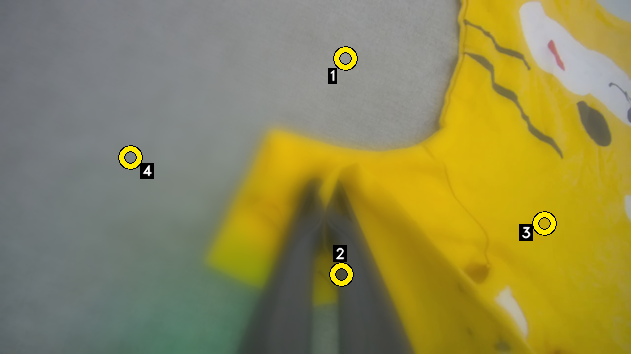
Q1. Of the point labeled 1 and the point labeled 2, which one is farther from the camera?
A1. the point labeled 1

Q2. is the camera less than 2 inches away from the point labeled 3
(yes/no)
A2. no

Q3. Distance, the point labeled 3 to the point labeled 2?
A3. approx. 4.9 inches

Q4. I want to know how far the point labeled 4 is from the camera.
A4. approx. 3.5 inches

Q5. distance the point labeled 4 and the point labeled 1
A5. approx. 4.0 inches

